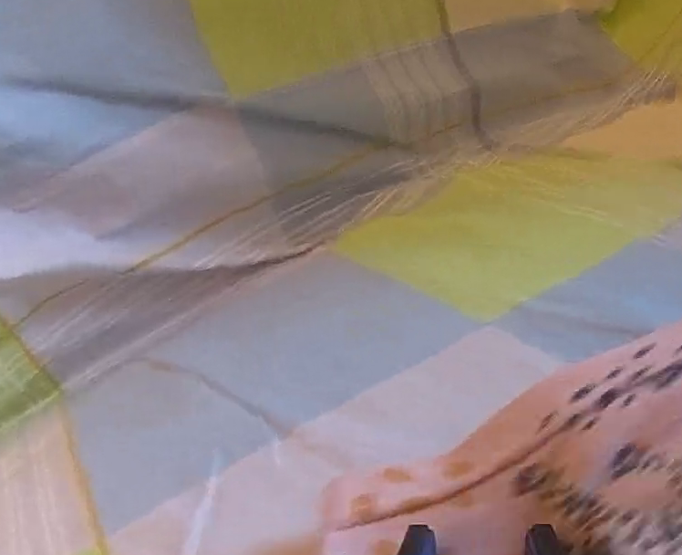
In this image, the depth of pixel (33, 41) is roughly 0.30 metres.
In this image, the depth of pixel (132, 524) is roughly 0.22 metres.
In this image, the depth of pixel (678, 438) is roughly 0.15 metres.
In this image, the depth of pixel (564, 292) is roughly 0.27 metres.
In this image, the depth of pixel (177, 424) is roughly 0.27 metres.
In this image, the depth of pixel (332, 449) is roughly 0.23 metres.
